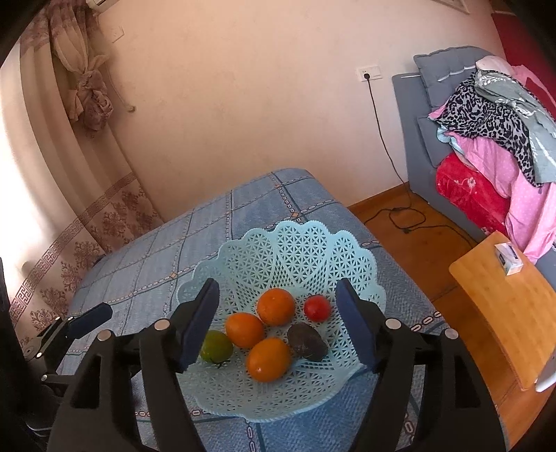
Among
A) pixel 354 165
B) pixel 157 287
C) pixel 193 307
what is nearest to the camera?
pixel 193 307

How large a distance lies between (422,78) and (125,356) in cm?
157.7

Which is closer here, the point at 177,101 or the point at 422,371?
the point at 422,371

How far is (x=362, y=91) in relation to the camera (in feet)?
3.35

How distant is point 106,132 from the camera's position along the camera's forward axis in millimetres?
838

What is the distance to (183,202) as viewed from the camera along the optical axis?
122.8cm

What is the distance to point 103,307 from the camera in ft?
0.48

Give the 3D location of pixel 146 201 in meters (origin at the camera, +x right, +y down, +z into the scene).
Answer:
(-0.782, -0.164, 1.120)

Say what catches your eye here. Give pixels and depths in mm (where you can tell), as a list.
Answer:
- green fruit [216, 346]: 172 mm
- dark avocado [308, 341]: 152 mm
- wooden floor [400, 215]: 1270 mm
- small white box [508, 259]
- pale blue lattice basket [285, 243]: 262 mm
- red tomato [317, 308]: 188 mm

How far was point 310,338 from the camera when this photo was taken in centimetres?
15.4

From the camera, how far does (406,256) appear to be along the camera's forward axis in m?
1.02

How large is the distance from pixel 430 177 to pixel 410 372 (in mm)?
1475

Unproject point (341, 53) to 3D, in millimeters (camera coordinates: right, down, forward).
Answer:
(379, -1010, 881)

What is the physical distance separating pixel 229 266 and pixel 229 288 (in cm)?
2.8

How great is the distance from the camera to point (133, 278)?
0.41 metres

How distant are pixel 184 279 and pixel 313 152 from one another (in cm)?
107.4

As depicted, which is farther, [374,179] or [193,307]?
[374,179]

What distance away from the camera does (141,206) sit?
1.11 meters
